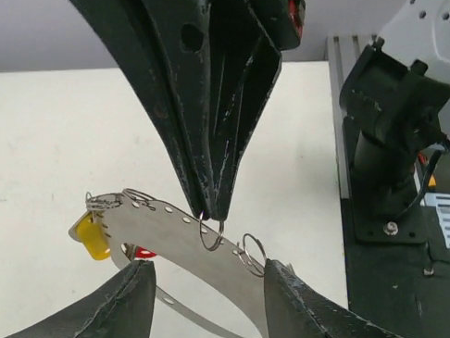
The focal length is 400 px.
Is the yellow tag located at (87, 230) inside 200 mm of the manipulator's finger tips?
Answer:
Yes.
